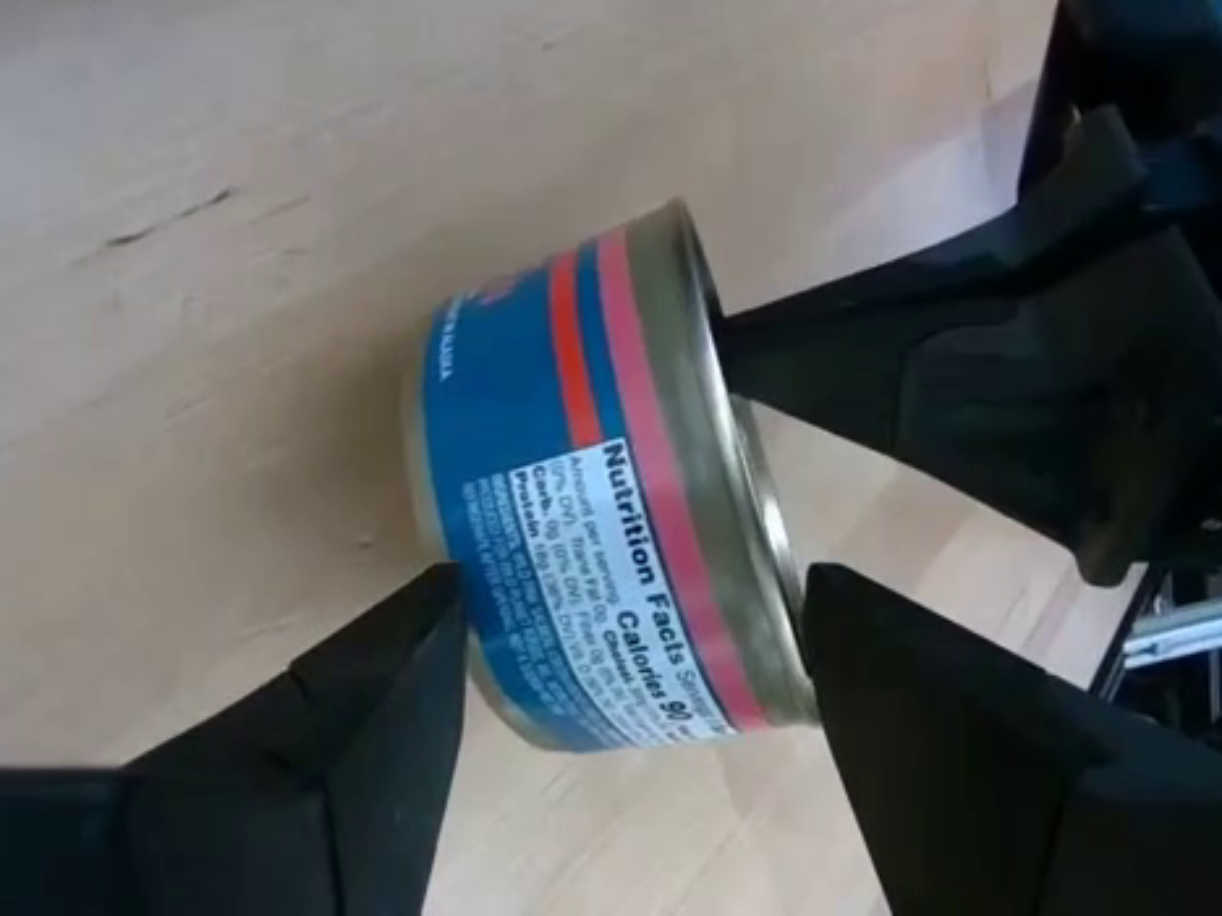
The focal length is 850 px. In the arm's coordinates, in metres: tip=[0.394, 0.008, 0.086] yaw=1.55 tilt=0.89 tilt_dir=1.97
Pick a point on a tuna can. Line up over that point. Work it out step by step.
Tuna can: pixel (597, 509)
Spot straight below the gripper: (627, 604)
Gap right in the image ≈ -0.002 m
Gap up in the image ≈ 0.012 m
Image right, in the arm's axes = (cos(yaw), sin(yaw)) = (cos(1.55), sin(1.55)) = (0.021, 1.000)
Image up, in the arm's axes = (-sin(yaw), cos(yaw)) = (-1.000, 0.021)
Move = gap right × image right + gap up × image up = -0.002 × (0.021, 1.000) + 0.012 × (-1.000, 0.021) = (-0.012, -0.002) m
New position = tip + move = (0.394, 0.008) + (-0.012, -0.002) = (0.382, 0.006) m
Distance to move = √((-0.012)² + (-0.002)²) = 0.012 m
Lined up already (within 0.02 m)? 0.012 < 0.02, so yes
